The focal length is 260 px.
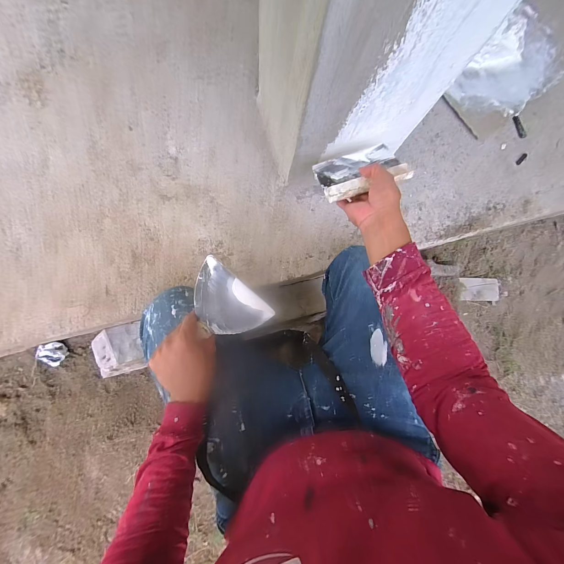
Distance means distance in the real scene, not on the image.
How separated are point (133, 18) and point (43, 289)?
27.22 inches

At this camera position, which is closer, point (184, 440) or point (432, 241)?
point (184, 440)

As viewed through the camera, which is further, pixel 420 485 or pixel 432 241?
pixel 432 241

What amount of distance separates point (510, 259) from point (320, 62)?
87.3 centimetres

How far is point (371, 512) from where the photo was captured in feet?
0.784

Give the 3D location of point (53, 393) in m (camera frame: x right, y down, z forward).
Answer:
(-0.601, 0.292, 0.691)

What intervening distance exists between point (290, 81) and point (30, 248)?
648mm

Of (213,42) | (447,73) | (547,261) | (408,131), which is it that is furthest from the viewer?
(547,261)

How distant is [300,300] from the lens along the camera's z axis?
773mm

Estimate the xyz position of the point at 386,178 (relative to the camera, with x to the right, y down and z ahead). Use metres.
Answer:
(0.161, -0.160, 0.405)

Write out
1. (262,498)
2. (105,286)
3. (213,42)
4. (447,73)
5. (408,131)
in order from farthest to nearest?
1. (213,42)
2. (105,286)
3. (408,131)
4. (447,73)
5. (262,498)

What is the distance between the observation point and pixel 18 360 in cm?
72.1

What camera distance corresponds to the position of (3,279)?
0.576 m

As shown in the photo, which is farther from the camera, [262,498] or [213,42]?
[213,42]

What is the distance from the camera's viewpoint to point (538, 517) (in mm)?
189

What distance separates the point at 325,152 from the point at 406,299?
0.328m

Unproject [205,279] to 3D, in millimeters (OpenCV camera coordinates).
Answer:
(-126, -4, 433)

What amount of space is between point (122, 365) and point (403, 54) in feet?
2.584

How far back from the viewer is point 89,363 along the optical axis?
27.19 inches

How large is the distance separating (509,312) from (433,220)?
1.510 feet

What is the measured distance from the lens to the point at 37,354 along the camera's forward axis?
0.673 metres

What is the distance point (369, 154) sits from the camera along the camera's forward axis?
495 millimetres

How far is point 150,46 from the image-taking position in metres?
0.649
